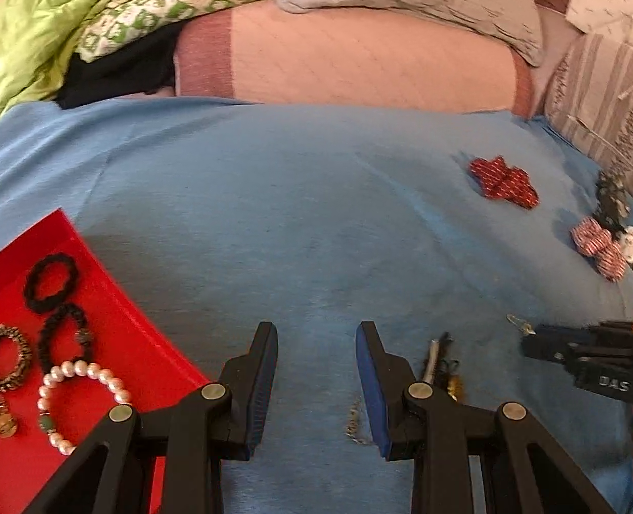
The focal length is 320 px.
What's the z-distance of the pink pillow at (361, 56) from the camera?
From where the picture was taken, the pink pillow at (361, 56) is about 47.2 cm away.

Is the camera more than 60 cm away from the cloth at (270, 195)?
Nope

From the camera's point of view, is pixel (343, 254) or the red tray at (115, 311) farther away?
In terms of distance to the camera, between the red tray at (115, 311) and pixel (343, 254) the larger belongs to pixel (343, 254).

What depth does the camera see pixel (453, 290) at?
The estimated depth of pixel (453, 290) from the camera is 24.3 cm.

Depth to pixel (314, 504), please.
Measured from the camera, pixel (314, 504) is 13.1 cm away.

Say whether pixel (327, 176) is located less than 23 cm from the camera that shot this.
Nope

